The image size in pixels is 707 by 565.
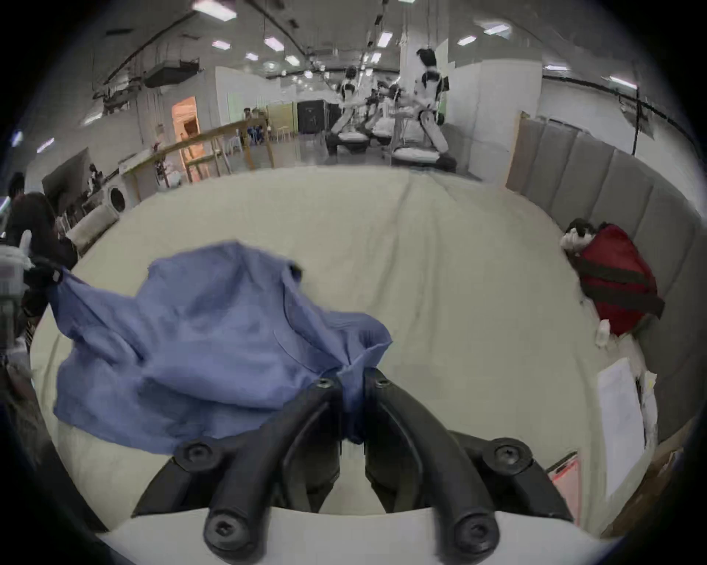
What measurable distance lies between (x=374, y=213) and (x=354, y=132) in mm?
3411

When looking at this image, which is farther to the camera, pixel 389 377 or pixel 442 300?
pixel 442 300

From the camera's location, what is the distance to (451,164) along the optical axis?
1796mm

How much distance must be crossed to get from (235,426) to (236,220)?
431 mm

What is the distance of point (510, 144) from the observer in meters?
1.545

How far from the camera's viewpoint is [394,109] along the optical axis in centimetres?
319.5

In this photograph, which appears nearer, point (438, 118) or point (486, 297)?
point (486, 297)

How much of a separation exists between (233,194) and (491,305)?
72.8 centimetres

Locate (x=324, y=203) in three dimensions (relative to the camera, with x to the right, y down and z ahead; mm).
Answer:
(-68, -184, 461)

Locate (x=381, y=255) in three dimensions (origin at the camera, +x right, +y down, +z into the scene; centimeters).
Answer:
(4.3, -4.3, 31.8)

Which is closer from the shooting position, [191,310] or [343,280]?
[191,310]

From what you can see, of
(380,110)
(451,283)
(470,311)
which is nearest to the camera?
(470,311)

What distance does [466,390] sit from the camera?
0.171m

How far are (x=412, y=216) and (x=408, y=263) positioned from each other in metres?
0.166

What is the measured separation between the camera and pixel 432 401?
16.7cm

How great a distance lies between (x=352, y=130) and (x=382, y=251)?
3.725m

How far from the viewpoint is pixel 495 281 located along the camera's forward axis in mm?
279

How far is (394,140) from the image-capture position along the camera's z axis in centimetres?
348.1

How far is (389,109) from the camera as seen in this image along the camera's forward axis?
3229mm

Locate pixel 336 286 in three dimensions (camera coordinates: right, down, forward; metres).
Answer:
(-0.023, 0.004, 0.271)

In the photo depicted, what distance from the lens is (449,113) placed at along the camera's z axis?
224.9 cm

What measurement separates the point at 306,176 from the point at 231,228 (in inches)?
14.74

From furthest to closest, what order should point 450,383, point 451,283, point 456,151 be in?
point 456,151
point 451,283
point 450,383
